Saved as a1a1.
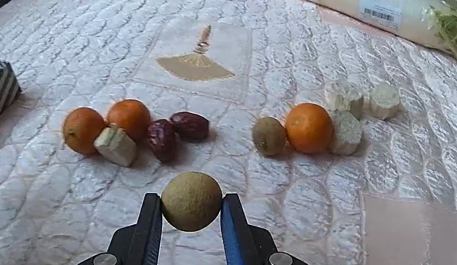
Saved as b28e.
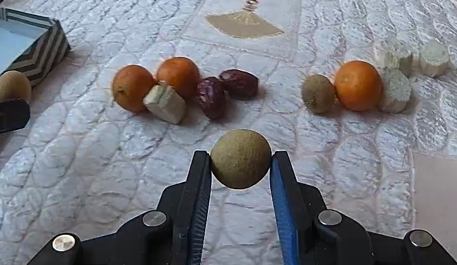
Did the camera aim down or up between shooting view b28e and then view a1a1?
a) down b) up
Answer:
b
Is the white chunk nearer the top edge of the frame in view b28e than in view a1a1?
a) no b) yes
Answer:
b
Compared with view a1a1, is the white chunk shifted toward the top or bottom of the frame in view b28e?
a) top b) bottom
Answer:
a
